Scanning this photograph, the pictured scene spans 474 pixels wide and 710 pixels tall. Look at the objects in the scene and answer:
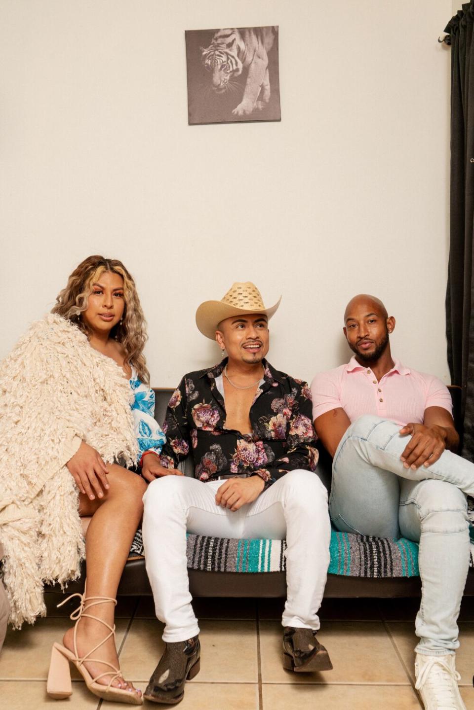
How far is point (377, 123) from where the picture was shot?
270 centimetres

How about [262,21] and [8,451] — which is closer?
[8,451]

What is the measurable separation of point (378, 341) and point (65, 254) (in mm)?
1423

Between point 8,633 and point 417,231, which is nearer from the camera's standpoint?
point 8,633

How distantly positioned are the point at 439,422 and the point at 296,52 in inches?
67.0

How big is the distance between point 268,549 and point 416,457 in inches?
20.6

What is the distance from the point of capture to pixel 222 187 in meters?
2.73

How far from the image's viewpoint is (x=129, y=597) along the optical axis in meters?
2.33

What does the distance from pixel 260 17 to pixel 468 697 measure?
104 inches

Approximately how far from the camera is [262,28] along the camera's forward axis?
2.65 metres

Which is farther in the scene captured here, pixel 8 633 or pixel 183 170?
pixel 183 170

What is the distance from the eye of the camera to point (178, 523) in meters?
1.79

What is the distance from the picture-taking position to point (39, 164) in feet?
9.00

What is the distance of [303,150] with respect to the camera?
271cm

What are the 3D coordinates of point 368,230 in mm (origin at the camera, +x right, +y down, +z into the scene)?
(583, -554, 2719)

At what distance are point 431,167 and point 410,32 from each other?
0.59 metres

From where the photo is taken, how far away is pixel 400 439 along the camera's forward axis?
1824mm

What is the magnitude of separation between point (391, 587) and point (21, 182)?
7.35 feet

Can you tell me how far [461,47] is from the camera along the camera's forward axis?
8.17ft

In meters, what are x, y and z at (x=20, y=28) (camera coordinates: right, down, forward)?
(-0.96, -1.45, 2.73)

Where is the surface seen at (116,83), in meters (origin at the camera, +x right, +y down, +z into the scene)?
(-0.54, -1.21, 2.72)
